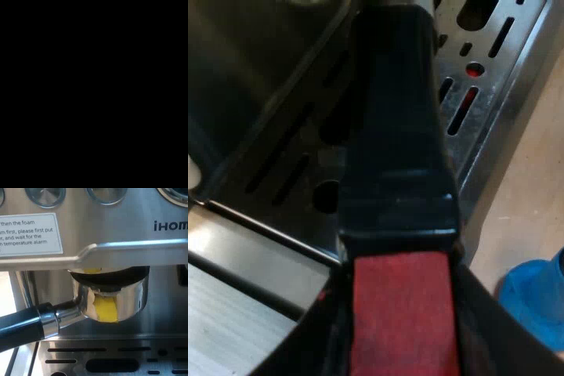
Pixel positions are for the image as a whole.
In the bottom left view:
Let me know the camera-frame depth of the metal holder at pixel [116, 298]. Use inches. 8.9 in
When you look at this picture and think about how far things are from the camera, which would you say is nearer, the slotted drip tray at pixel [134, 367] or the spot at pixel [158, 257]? the spot at pixel [158, 257]
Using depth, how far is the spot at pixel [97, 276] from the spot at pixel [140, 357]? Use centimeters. 14.9 cm
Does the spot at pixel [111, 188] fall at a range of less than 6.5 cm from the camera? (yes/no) no
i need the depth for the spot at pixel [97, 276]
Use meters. 0.228 m
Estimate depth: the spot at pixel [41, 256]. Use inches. 7.5 in
